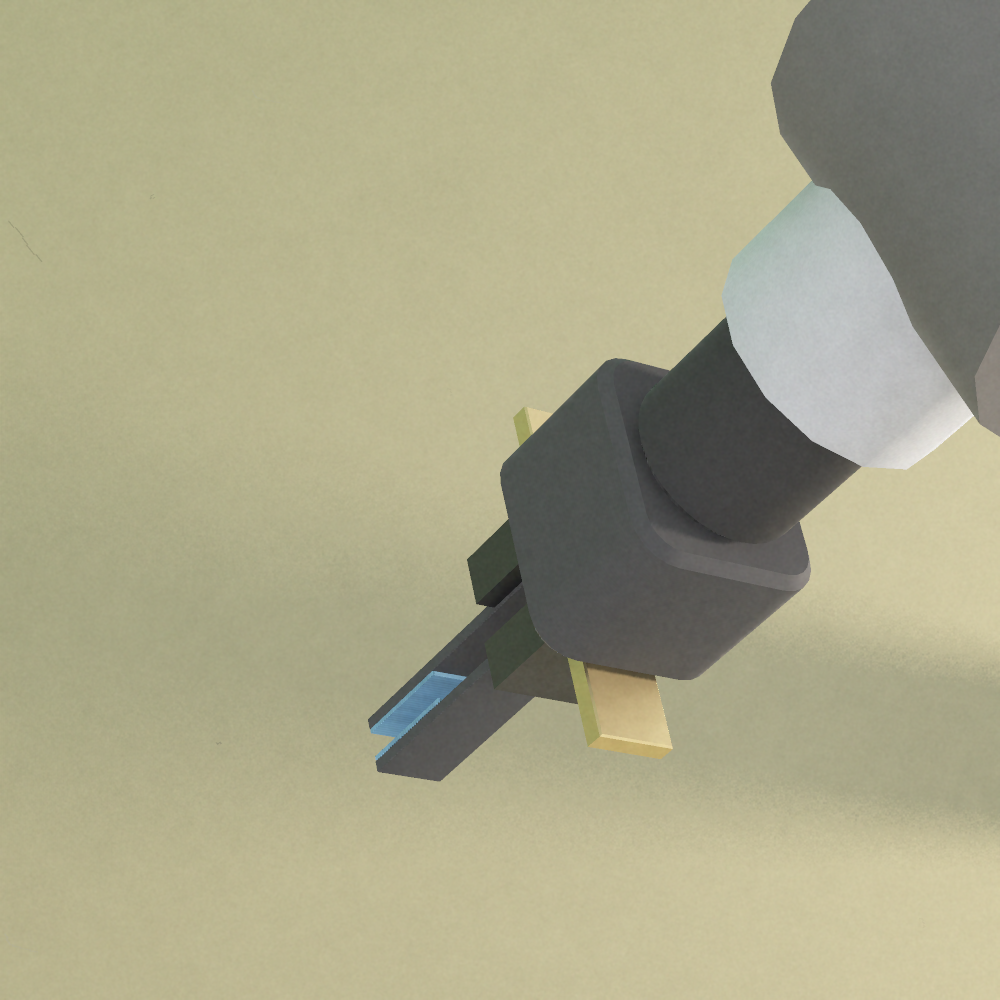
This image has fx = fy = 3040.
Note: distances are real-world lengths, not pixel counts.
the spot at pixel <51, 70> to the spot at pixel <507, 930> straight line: 47.6 cm.
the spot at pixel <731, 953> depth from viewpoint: 110.4 cm.
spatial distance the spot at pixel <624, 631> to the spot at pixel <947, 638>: 49.5 cm.
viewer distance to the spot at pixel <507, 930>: 110.9 cm.
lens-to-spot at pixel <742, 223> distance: 130.9 cm.
